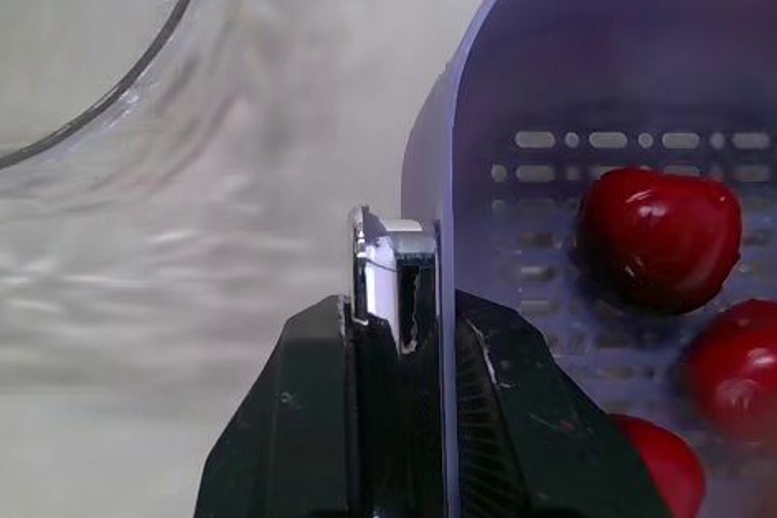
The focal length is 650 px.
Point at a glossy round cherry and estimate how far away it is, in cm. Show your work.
Location: (657, 233)
Edge pixels: (647, 307), (668, 175)
Apparent span = sqrt((668 - 647)**2 + (307 - 175)**2) = 134 px
Real span ~ 2.8 cm
Distance = focal length * real span / apparent span = 650 * 2.8 / 134 = 13.6 cm
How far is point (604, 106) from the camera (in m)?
0.141
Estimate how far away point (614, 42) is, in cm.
12.7
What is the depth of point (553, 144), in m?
0.144
